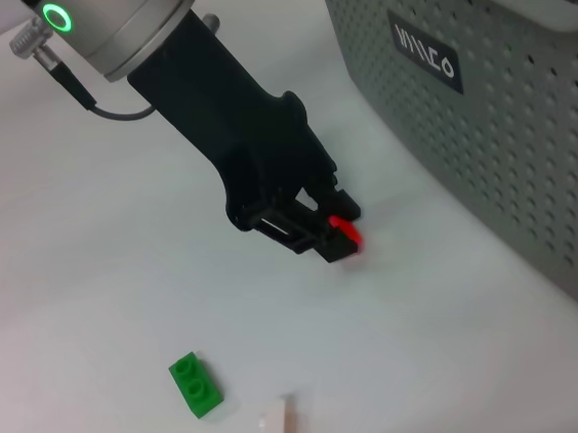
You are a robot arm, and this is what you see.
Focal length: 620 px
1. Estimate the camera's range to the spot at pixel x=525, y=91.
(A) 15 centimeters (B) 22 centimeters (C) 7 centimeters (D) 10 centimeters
(B)
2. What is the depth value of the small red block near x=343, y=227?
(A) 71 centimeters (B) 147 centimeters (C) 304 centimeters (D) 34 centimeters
(D)
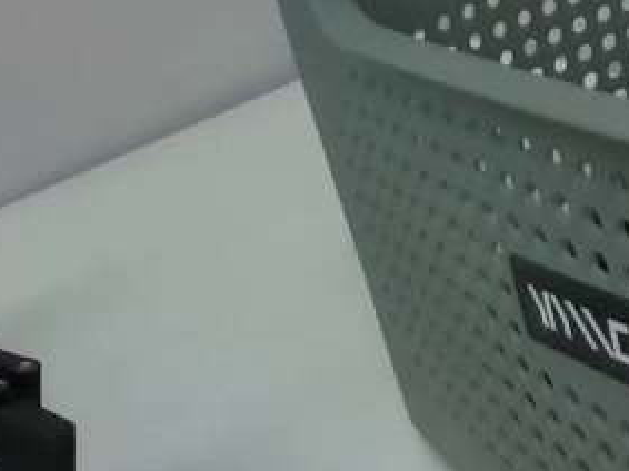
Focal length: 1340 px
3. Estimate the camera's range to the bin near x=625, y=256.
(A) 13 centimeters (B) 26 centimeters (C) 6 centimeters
(B)
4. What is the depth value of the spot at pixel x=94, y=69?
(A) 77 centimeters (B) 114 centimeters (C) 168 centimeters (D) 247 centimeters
(A)
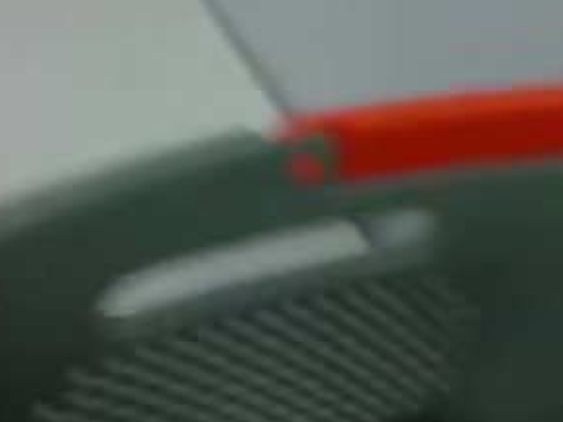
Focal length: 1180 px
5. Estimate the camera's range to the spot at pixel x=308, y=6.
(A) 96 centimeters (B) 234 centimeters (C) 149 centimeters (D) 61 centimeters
(D)
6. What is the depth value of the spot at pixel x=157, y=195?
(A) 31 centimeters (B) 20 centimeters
(A)
